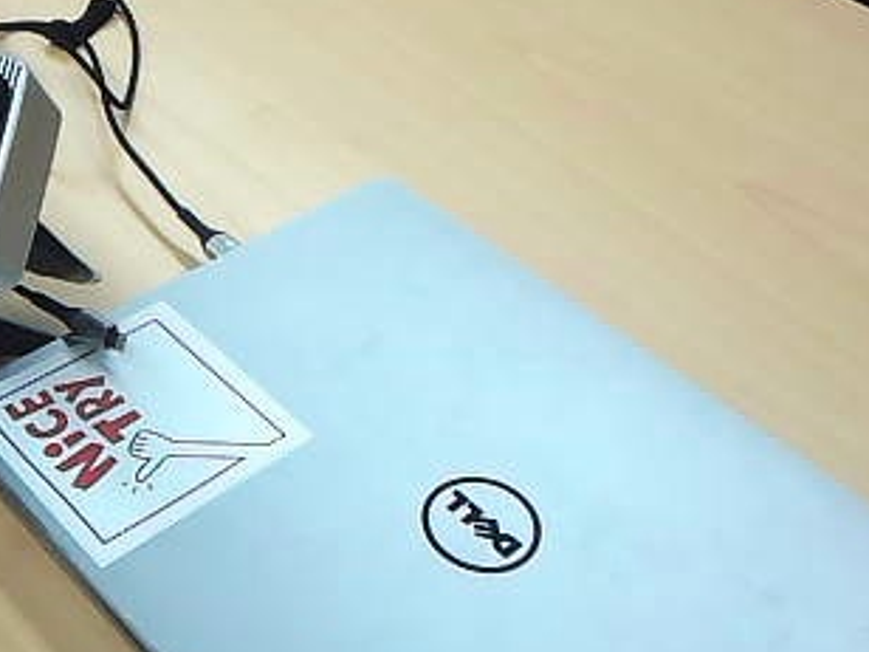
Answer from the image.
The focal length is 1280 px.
Shooting from very close at one fixed distance, which of the round Dell logo located at (478, 520) or the white sticker located at (128, 438) would need fewer photos stitched together to cover all of it? The round Dell logo
If the round Dell logo located at (478, 520) were turned to face the white sticker located at (128, 438), would it be facing to the left or right in the photo? Left
If a detector's box slid from the white sticker located at (128, 438) onto the round Dell logo located at (478, 520) by mistake, did it slide left or right? Right
